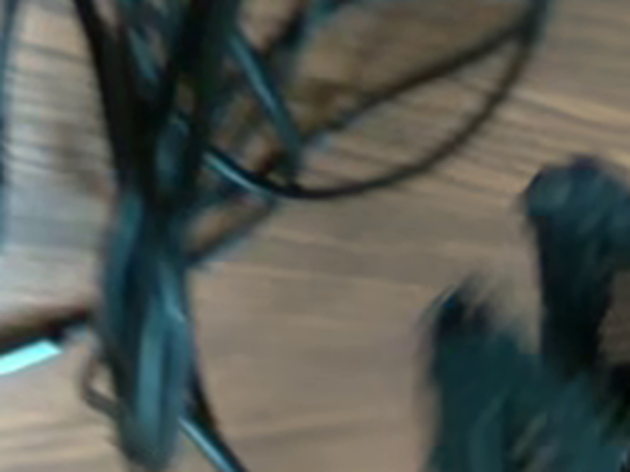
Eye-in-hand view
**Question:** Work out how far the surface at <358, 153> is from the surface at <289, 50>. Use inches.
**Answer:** About 2.1 inches apart.

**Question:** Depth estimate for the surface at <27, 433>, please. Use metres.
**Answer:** Looks like 0.337 metres.

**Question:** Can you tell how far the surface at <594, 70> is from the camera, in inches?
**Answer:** Roughly 12.9 inches from the viewpoint.

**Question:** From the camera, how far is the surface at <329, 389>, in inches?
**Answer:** 15.6 inches, roughly.

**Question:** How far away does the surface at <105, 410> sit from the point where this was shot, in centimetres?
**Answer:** Estimated at 34.6 centimetres.

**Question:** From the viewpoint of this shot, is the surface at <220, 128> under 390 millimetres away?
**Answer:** yes

